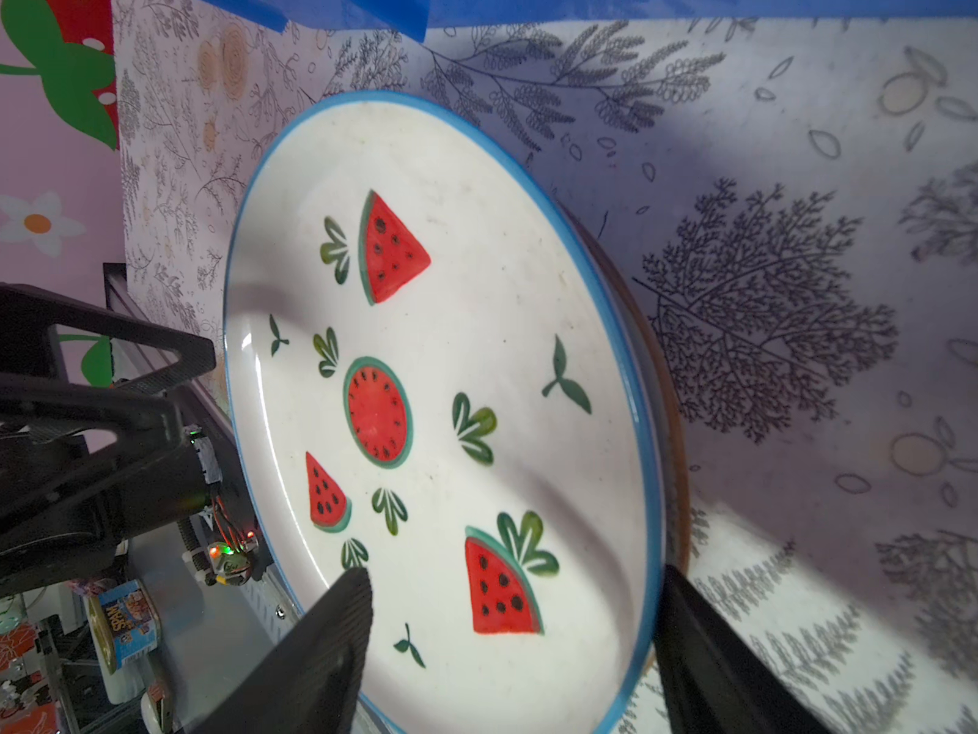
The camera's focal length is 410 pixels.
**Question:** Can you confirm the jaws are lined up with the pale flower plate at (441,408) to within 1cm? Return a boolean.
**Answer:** false

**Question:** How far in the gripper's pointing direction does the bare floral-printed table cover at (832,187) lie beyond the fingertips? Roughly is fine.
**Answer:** 4cm

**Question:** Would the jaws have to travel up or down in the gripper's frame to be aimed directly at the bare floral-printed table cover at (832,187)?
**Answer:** up

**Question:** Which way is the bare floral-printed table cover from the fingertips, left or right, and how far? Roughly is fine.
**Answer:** right: 8cm

